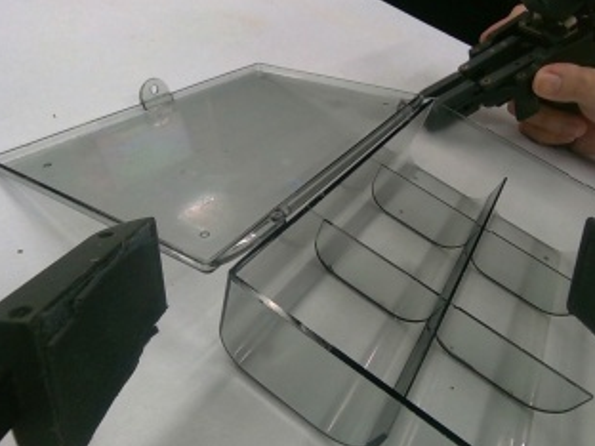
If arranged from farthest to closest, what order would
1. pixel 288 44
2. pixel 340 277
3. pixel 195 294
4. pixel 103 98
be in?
pixel 288 44 > pixel 103 98 > pixel 340 277 > pixel 195 294

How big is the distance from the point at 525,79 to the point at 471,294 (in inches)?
6.47

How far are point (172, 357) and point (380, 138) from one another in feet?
0.414

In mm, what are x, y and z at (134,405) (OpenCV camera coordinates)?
(-50, 56, 130)

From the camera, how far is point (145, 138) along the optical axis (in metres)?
0.220

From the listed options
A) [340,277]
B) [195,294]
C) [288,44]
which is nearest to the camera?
[195,294]

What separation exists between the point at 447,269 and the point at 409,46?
314 mm

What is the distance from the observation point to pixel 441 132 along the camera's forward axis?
0.239 m

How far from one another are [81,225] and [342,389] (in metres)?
0.124

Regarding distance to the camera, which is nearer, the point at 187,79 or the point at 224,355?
the point at 224,355

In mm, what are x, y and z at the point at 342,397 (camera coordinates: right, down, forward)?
(13, 50, 116)

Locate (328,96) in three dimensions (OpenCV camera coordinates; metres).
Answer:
(0.024, -0.093, 0.304)

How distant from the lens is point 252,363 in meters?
0.137

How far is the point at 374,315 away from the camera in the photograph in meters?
0.173

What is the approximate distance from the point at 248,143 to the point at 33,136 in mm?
104

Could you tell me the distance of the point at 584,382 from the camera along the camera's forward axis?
0.173 meters

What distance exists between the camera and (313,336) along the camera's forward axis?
0.109m

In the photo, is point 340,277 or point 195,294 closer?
point 195,294

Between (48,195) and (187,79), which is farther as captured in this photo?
(187,79)

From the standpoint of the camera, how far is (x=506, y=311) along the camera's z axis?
194 mm

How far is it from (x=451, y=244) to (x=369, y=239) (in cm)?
4.8

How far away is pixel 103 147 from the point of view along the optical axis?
20.7cm

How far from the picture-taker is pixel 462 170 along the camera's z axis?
246 millimetres
